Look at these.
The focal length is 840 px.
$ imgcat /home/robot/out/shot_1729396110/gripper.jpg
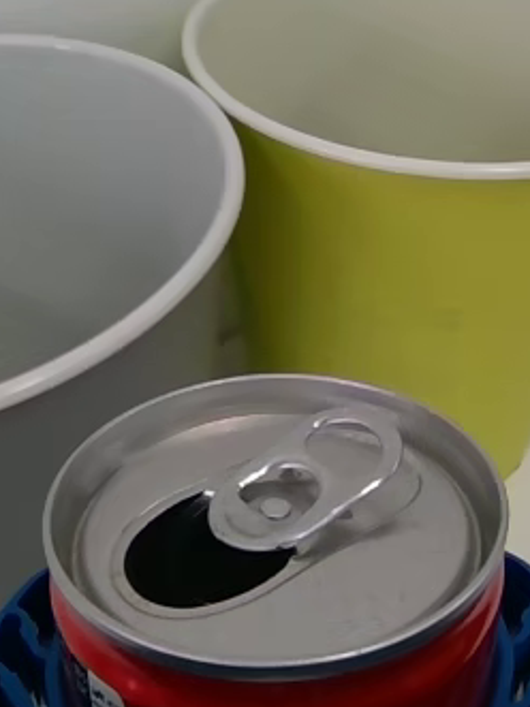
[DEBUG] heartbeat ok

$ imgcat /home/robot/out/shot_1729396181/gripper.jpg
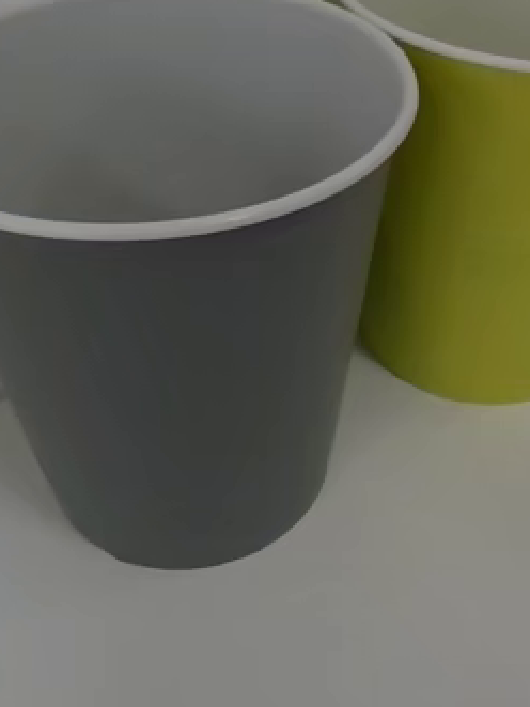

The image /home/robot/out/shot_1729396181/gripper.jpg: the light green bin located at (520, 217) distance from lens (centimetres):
39
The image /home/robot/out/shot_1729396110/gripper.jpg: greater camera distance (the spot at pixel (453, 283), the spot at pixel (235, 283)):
spot at pixel (235, 283)
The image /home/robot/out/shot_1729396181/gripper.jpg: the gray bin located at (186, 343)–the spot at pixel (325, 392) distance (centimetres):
10
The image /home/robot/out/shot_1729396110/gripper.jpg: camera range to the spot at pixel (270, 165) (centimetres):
29
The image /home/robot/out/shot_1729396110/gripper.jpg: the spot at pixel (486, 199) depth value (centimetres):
27
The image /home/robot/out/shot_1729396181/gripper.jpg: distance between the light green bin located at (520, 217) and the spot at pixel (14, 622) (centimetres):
31
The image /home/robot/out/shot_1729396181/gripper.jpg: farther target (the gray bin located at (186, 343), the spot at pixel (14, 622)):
spot at pixel (14, 622)
